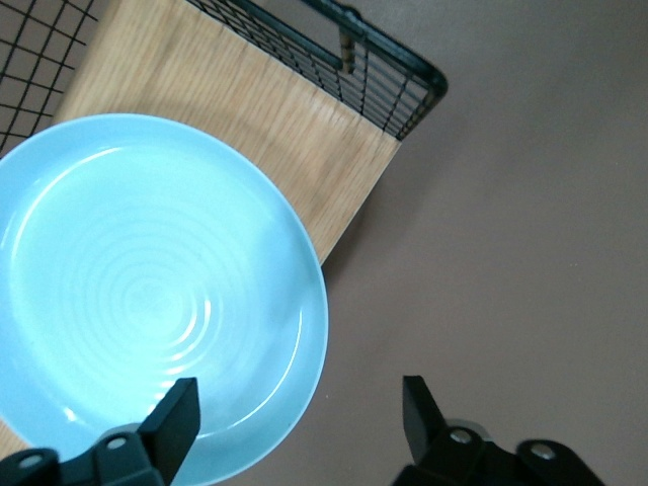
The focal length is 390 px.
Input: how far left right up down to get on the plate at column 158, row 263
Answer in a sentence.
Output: Move the gripper 73 millimeters to the left and 46 millimeters up.
